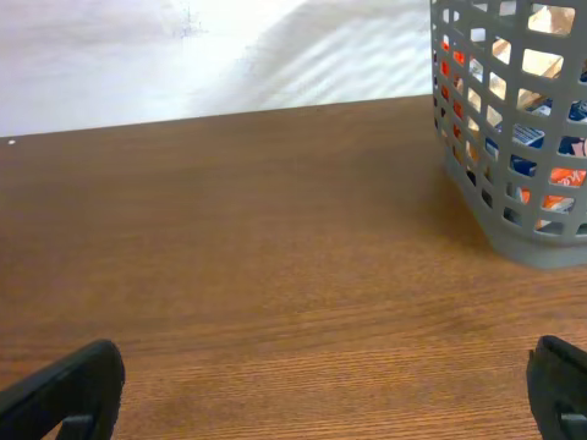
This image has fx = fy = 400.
Operator: gripper has to go right for the basket at (585,144)?
Robot: Yes
Operator: What's the range from the camera to the basket at (585,144)? No need to be exact.
Robot: It's roughly 24 cm from the lens.
